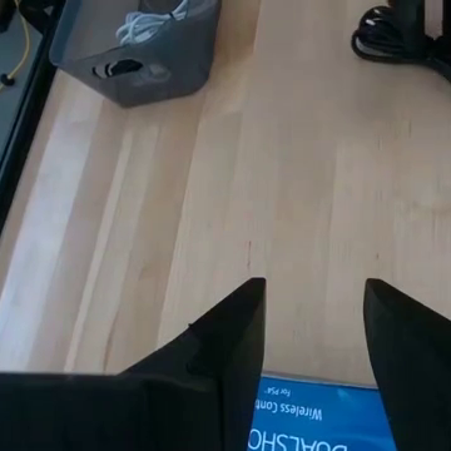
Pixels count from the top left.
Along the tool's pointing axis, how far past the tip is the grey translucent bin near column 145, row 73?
Roughly 333 millimeters
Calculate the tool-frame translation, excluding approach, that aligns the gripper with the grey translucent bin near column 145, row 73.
141 millimeters to the left, 64 millimeters up
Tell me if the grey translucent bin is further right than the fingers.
No
